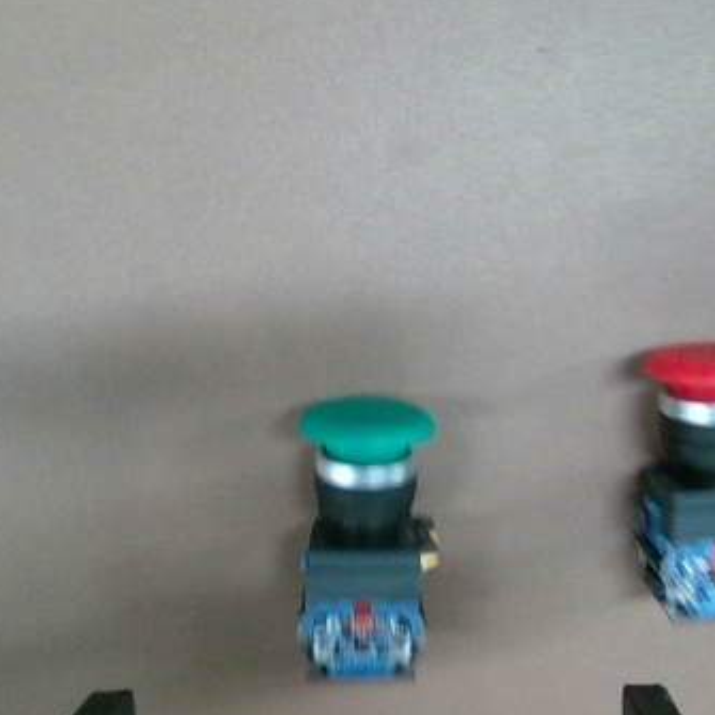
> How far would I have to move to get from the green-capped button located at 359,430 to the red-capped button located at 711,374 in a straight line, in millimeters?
94 millimeters
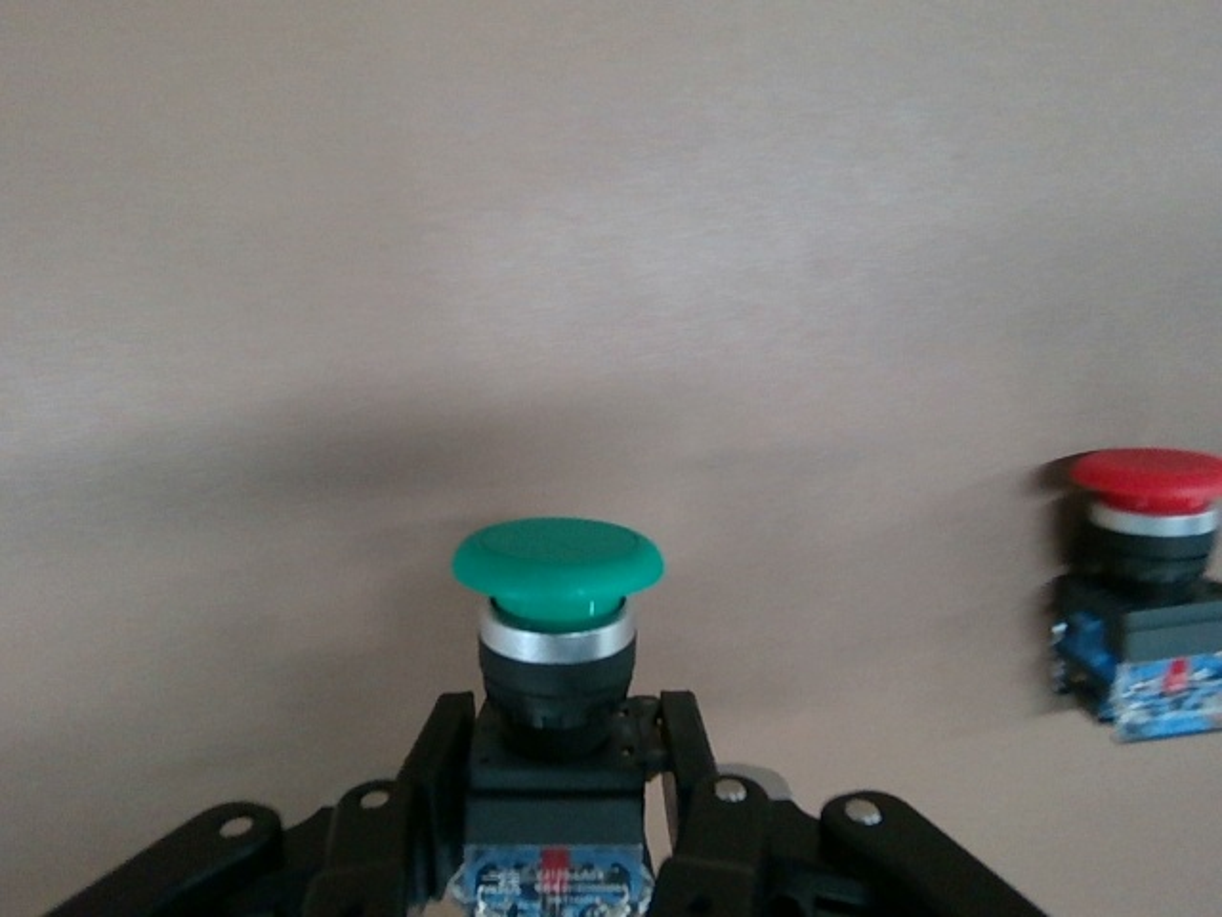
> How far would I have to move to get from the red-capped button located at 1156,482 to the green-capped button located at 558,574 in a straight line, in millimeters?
163 millimeters
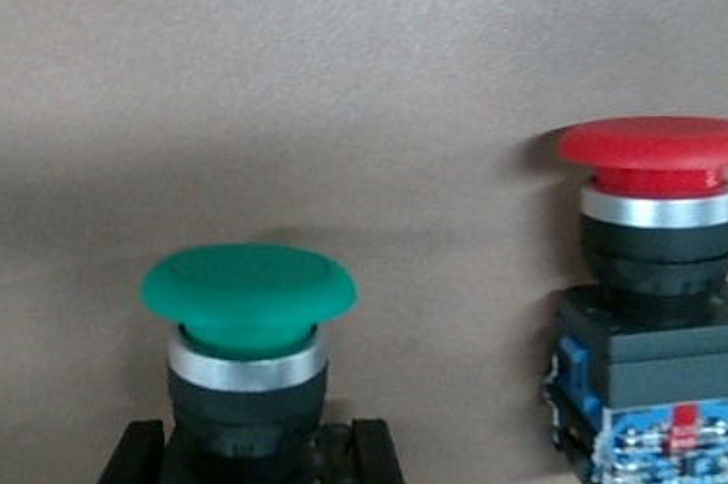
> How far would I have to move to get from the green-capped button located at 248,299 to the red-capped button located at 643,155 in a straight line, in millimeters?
75 millimeters
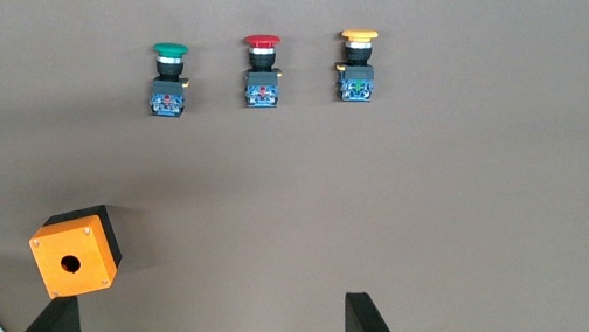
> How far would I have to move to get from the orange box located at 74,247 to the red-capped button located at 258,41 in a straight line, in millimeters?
302 millimeters
